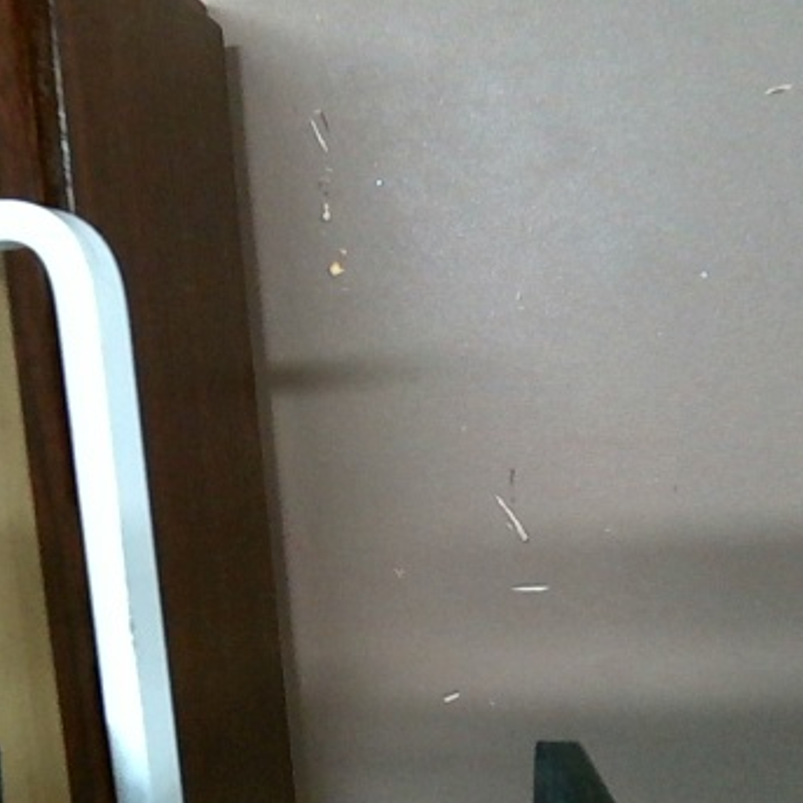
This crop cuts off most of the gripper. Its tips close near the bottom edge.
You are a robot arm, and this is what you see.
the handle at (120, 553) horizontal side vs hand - left
